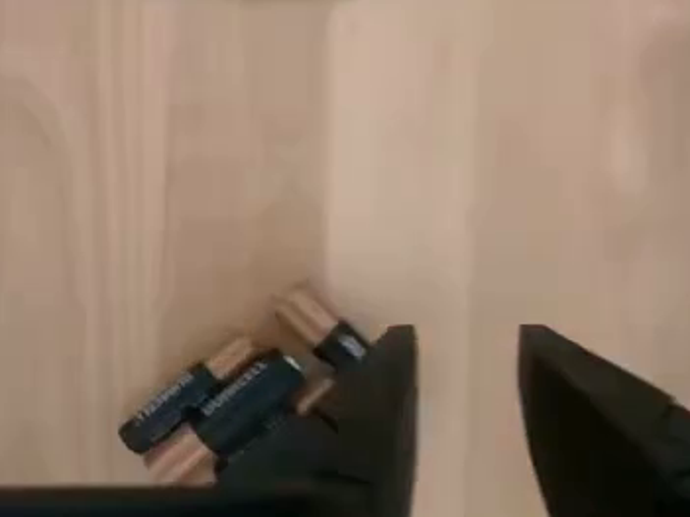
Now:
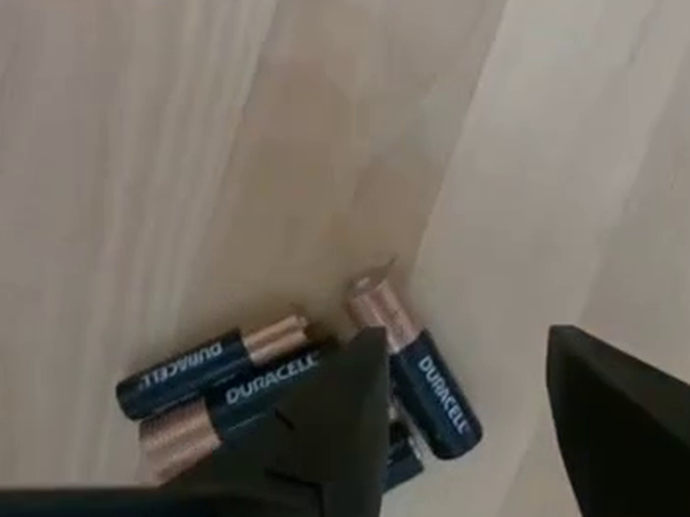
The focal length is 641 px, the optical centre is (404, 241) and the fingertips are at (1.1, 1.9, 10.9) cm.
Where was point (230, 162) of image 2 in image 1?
[163, 238]
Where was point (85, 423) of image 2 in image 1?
[99, 468]
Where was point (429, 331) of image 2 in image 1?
[346, 318]
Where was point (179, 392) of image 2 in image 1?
[168, 419]
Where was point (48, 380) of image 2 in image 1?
[64, 442]
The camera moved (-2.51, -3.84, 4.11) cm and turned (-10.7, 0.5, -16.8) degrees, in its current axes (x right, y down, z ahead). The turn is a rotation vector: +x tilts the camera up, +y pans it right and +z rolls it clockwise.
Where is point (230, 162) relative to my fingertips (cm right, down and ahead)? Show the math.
Match in image 1: (163, 238)
Lens distortion: small
Without the rotation = (163, 238) rotated by (10.7, -0.5, 16.8) degrees = (179, 45)
Disparity in y = 45 - 162 = -117 px
Pixels from centre = 45 - 241 = -196 px
Depth = (focal length · move down - pixels from centre · move ahead) / disparity = (641 · (-3.84) - (-196) · 4.11) / (-117) = (-2461.44 - (-805.56)) / (-117) = -1655.88 / (-117) = 14.2 cm
Right of the camera = (x - centre x) · depth / focal length = (230 - 404) · 14.2 / 641 = -3.9 cm
Down from the camera = (y - centre y) · depth / focal length = (162 - 241) · 14.2 / 641 = -1.8 cm
From the fingertips = (right, down, depth) - fingertips = (-3.9, -1.8, 14.2) - (1.1, 1.9, 10.9) = (-5.0, -3.7, 3.3) cm
Would the fingertips close on that exact spot? no
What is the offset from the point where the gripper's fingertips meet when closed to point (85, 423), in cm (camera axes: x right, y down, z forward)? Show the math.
Match in image 1: (99, 468)
Lens distortion: small
Without the rotation = (99, 468) rotated by (10.7, -0.5, 16.8) degrees = (69, 249)
Disparity in y = 249 - 423 = -174 px
Pixels from centre = 249 - 241 = 8 px
Depth = (focal length · move down - pixels from centre · move ahead) / disparity = (641 · (-3.84) - 8 · 4.11) / (-174) = (-2461.44 - 32.88) / (-174) = -2494.32 / (-174) = 14.3 cm
Right of the camera = (x - centre x) · depth / focal length = (85 - 404) · 14.3 / 641 = -7.1 cm
Down from the camera = (y - centre y) · depth / focal length = (423 - 241) · 14.3 / 641 = 4.1 cm
From the fingertips = (right, down, depth) - fingertips = (-7.1, 4.1, 14.3) - (1.1, 1.9, 10.9) = (-8.2, 2.2, 3.4) cm
Would the fingertips close on that exact spot? no
